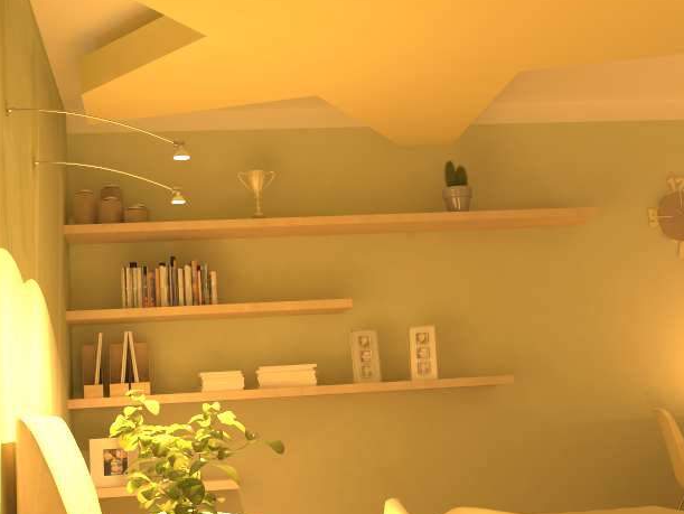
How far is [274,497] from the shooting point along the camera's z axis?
15.7 feet

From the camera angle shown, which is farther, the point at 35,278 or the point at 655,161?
the point at 655,161

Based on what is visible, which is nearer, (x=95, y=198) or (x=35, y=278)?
(x=35, y=278)

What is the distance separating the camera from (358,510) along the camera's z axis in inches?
191

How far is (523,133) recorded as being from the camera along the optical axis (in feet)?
17.4

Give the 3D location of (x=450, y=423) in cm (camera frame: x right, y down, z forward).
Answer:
(54, 83, 500)

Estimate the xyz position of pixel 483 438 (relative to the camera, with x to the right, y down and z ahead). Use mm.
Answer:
(702, 907, 5011)

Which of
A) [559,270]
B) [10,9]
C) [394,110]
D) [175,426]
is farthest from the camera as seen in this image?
[559,270]

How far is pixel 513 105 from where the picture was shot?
210 inches

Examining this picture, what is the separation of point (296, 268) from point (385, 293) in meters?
0.47

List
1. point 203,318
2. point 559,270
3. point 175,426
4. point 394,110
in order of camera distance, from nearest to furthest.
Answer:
point 175,426
point 394,110
point 203,318
point 559,270

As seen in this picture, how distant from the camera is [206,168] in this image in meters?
4.98

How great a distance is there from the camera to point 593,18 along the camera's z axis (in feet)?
11.5

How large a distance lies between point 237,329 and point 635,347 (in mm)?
2059

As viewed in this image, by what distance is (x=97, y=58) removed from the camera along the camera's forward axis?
12.5 feet

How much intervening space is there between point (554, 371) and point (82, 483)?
108 inches

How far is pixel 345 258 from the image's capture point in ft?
16.5

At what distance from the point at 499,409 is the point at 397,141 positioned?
144 cm

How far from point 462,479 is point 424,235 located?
124cm

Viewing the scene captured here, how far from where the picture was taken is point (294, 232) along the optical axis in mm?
4888

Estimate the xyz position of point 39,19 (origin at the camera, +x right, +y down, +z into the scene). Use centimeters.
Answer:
(-116, -91, 374)

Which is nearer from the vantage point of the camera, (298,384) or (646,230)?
(298,384)

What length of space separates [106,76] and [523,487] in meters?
2.86
